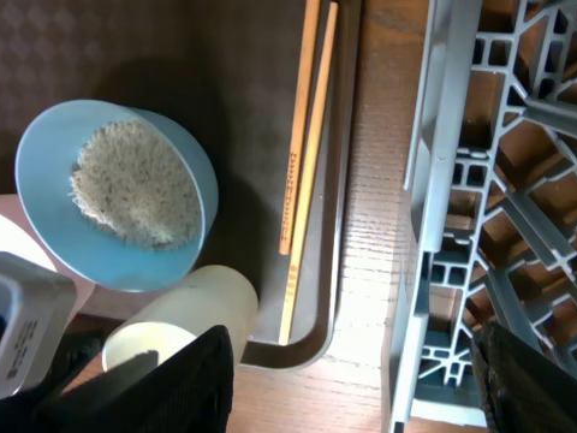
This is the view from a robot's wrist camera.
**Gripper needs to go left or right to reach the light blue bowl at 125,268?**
The light blue bowl? left.

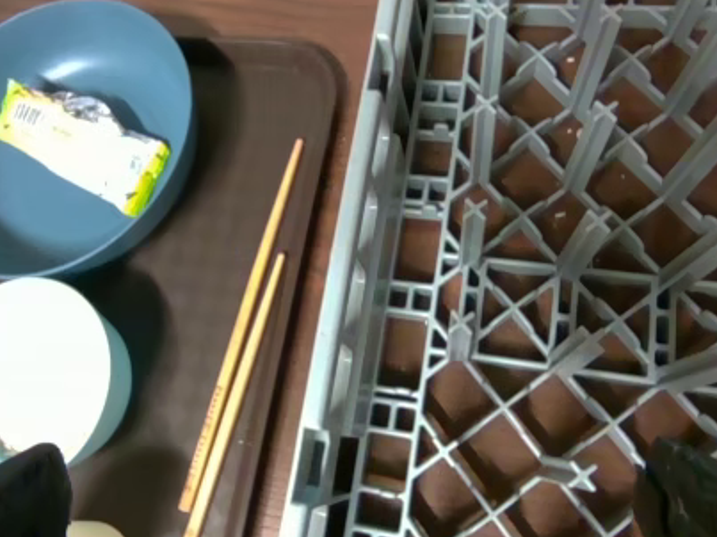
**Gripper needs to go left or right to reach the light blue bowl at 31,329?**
The light blue bowl at 31,329? left.

